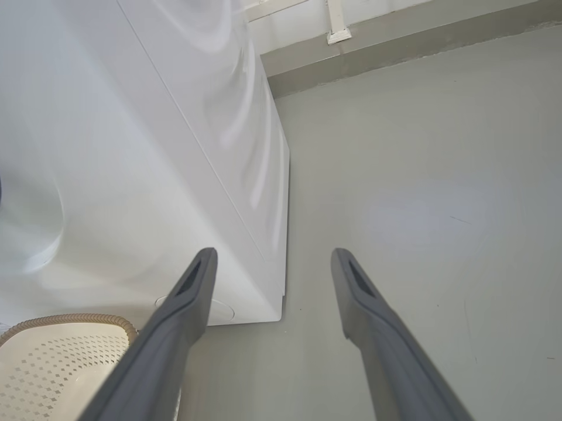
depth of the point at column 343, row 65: 76.3 cm
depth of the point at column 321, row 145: 63.1 cm
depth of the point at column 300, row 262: 45.9 cm
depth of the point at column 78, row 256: 27.5 cm
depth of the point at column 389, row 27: 76.4 cm
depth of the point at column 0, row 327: 45.8 cm
